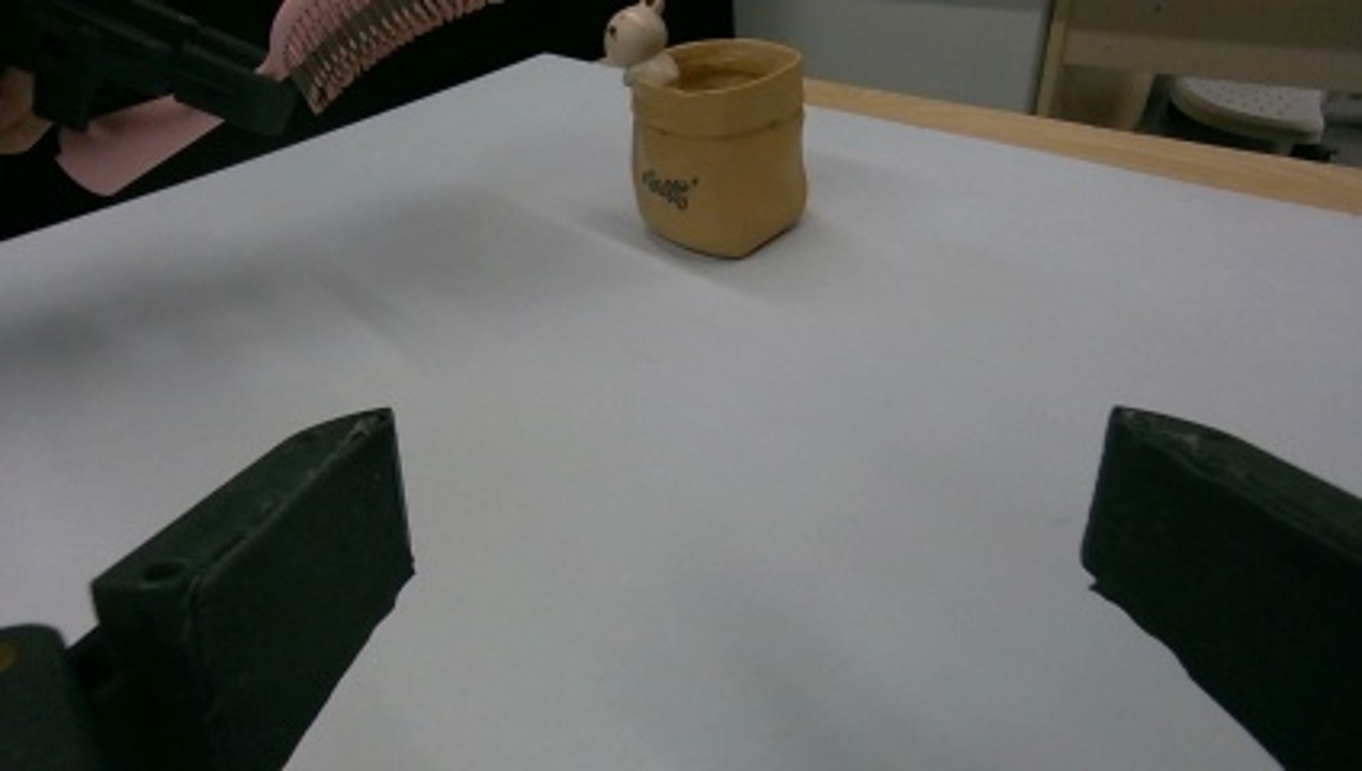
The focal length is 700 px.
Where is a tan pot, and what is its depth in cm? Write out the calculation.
Pixel: (721, 142)
Opposite edges: (633, 151), (800, 147)
Apparent size = √((800 − 633)² + (151 − 147)²) = 167 px
Actual size ≈ 7.5 cm
Depth = focal length × actual size ÷ apparent size = 700 × 7.5 ÷ 167 = 31.4 cm
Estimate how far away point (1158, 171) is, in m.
0.376
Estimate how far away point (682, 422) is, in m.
0.244
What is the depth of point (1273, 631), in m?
0.069
